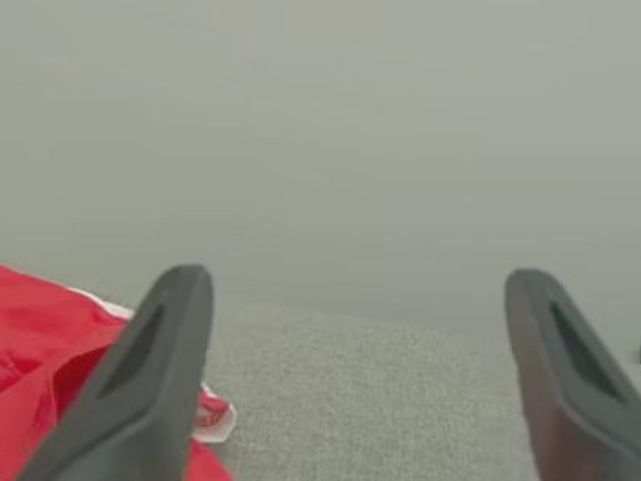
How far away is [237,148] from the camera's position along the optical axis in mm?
676

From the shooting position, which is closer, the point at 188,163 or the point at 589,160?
the point at 589,160

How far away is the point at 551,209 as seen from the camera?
0.65m

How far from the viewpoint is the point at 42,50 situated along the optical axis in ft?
2.19

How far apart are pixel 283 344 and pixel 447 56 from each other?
33.2 cm

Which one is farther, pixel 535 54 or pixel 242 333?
pixel 535 54

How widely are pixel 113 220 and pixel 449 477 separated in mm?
505

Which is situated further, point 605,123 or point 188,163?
point 188,163

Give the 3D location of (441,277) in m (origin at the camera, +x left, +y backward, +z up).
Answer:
(-0.109, -0.692, -0.035)

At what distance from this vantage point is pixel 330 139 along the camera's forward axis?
658 mm

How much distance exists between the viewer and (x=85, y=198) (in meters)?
0.72

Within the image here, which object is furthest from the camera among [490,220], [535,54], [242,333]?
[490,220]

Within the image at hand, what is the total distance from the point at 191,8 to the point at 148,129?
0.11 m

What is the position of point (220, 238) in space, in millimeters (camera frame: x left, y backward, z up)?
(88, -713, 1)

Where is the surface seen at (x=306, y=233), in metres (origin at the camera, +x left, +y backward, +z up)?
(0.011, -0.697, 0.005)

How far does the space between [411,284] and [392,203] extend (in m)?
0.08

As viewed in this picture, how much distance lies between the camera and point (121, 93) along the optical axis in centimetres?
67.3

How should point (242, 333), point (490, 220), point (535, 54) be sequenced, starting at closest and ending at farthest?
point (242, 333), point (535, 54), point (490, 220)

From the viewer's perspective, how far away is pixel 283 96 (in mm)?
650

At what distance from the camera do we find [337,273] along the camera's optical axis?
70.8 centimetres

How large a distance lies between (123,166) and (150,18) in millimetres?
133

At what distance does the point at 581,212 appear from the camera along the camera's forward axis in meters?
0.65

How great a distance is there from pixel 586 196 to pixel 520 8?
165mm
